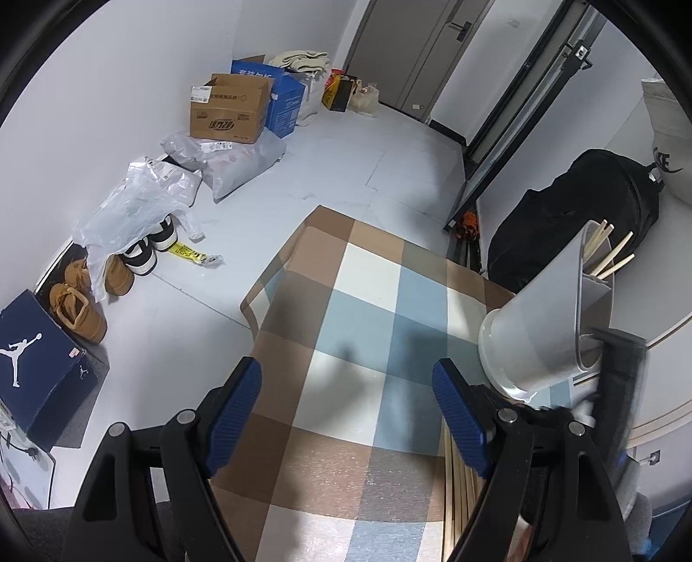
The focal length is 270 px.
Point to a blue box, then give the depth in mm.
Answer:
(286, 104), 923 mm

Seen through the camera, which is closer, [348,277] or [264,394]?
[264,394]

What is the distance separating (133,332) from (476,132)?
2.51m

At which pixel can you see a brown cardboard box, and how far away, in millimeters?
(229, 108), 675 millimeters

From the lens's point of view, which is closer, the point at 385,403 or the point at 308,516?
the point at 308,516

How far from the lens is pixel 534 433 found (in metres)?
0.06

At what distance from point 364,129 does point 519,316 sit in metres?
1.64

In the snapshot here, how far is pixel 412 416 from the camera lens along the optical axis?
204 mm

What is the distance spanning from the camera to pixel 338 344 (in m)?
0.22

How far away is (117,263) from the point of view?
49.3 centimetres

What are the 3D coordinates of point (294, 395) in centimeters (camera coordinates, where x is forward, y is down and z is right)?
(18.4, 7.4, -3.7)

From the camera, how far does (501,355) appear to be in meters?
0.23

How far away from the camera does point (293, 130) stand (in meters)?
1.17

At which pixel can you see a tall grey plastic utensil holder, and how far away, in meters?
(536, 320), 0.187 meters

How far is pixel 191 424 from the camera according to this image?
67 mm

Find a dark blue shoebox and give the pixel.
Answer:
(39, 368)

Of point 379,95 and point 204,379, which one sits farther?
point 379,95

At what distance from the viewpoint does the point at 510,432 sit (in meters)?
0.06

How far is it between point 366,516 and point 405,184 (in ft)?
4.30

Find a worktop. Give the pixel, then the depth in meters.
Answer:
(346, 467), 0.167 meters

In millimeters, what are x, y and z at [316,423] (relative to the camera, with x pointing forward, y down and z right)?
(178, 94, -21)

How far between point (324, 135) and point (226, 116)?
67.0cm
